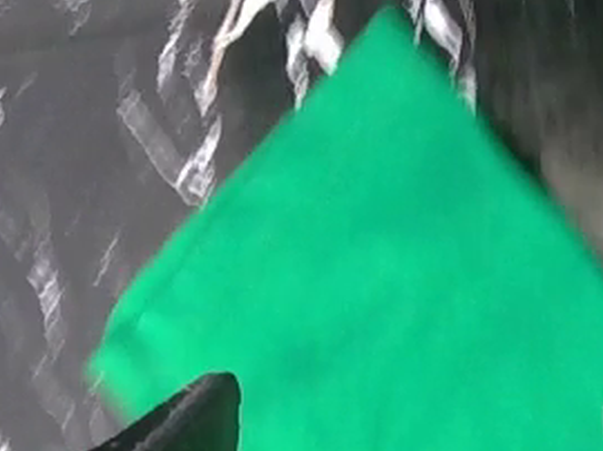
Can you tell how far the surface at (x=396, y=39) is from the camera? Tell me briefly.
8.9 inches or so.
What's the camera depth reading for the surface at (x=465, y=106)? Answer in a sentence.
The surface at (x=465, y=106) sits about 8.7 inches away.
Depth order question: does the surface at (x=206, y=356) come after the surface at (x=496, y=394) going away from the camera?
yes
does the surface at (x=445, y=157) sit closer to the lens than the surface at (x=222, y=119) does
yes
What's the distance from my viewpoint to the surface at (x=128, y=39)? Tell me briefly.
10.8 inches.
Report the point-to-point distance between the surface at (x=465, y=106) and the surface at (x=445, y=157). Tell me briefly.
0.6 inches or so.
